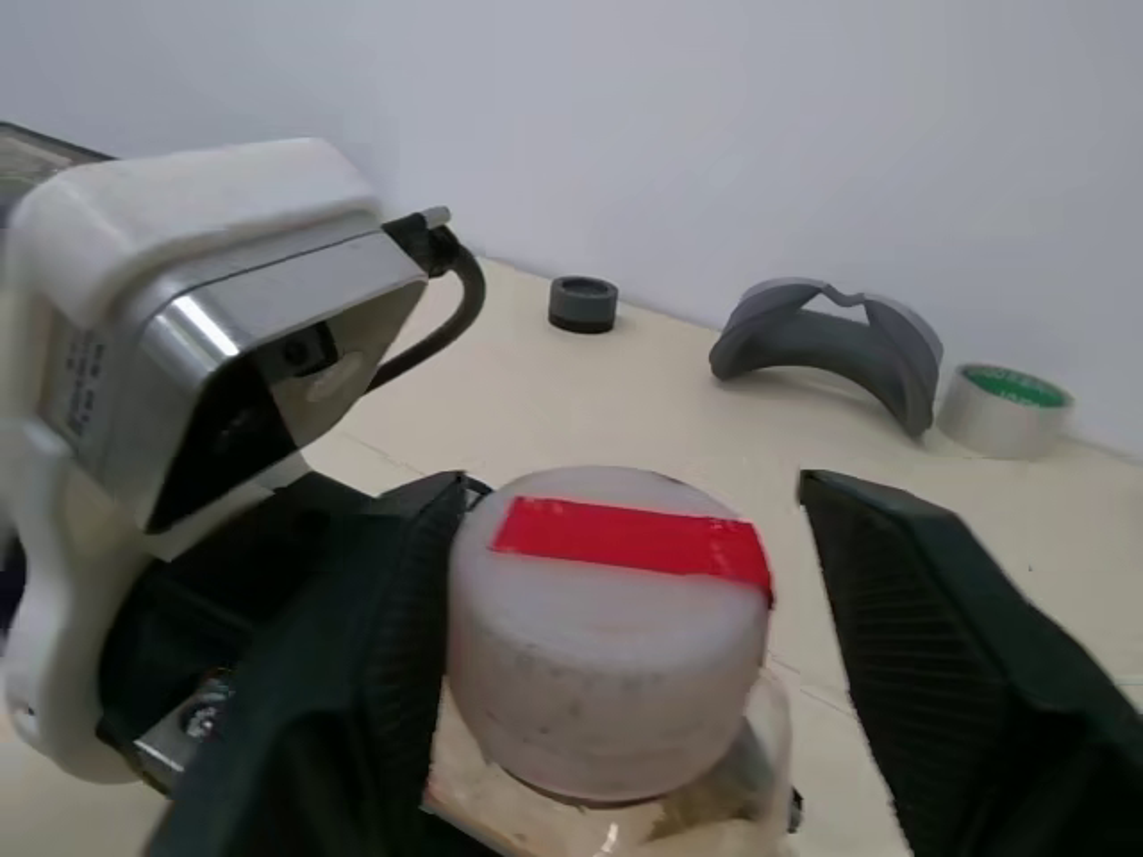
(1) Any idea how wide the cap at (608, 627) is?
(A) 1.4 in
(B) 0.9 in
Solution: (A)
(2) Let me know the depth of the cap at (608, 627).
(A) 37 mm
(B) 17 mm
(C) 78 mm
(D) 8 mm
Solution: (C)
